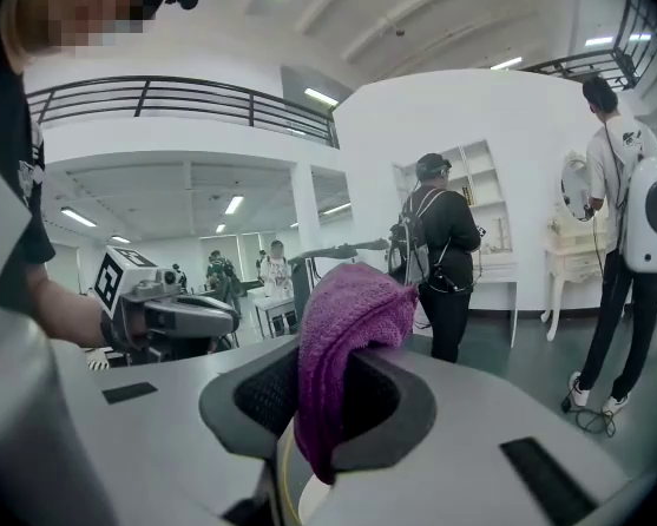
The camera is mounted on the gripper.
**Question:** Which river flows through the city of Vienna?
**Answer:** The Danube

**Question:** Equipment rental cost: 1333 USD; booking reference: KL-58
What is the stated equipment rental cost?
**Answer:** 1333 USD

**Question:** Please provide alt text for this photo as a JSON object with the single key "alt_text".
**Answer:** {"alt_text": "A gripper holds a purple cloth in a large white room where several people are standing."}

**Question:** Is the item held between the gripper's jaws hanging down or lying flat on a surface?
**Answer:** It is hanging down, draped over the gripper's jaws.

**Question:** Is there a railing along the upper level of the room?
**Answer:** Yes, a dark railing runs along the upper level.

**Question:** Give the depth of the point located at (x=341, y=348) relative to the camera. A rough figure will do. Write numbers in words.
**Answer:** Eight centimetres

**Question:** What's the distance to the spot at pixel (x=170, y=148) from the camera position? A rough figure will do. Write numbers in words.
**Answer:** One hundred twenty-nine centimetres

